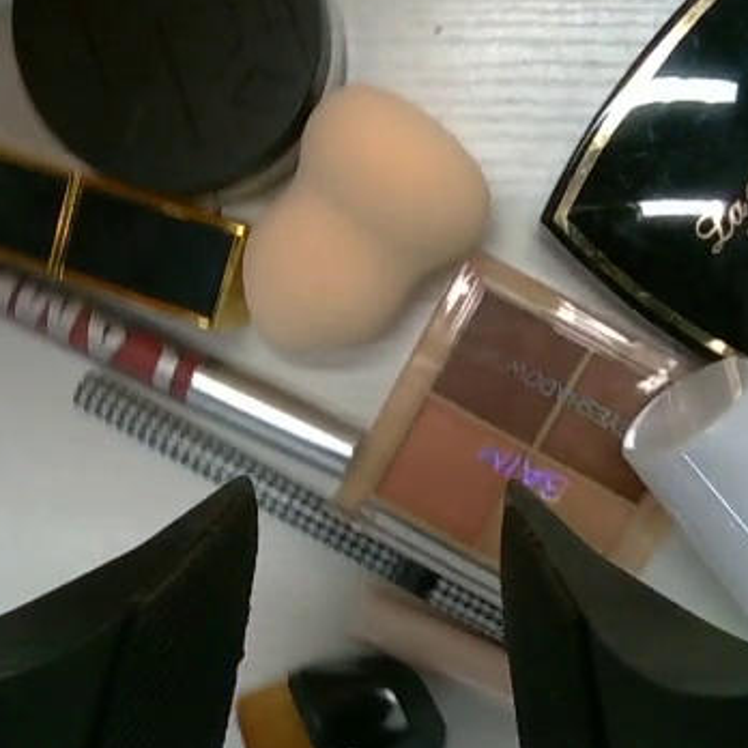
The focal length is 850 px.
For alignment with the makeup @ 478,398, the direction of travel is right.
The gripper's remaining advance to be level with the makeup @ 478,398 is 0.036 meters.
